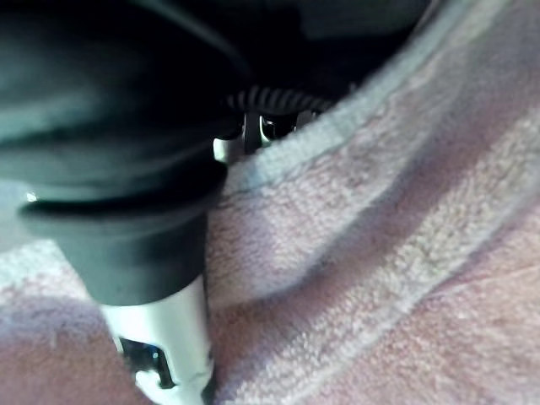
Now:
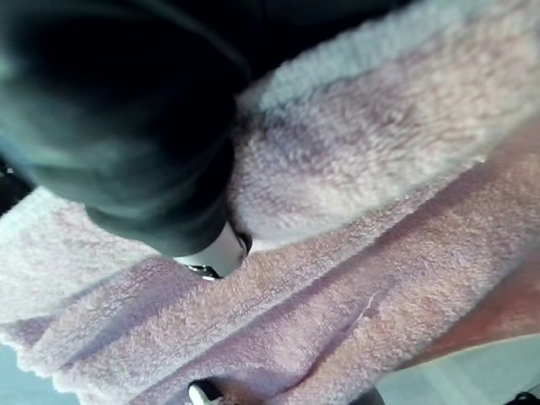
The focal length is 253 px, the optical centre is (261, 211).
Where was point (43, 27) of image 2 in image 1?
on the gripper
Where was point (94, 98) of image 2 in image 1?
on the gripper
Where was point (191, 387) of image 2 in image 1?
out of view
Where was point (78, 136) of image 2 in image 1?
on the gripper
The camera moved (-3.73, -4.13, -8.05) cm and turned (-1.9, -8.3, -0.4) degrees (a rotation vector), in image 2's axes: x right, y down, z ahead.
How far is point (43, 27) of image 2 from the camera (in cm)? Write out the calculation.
In image 1: it moves with the camera, so can't triangulate
Depth by eye ≈ 2.8 cm
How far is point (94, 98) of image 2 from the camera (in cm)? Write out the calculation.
In image 1: it moves with the camera, so can't triangulate
Depth by eye ≈ 3.8 cm
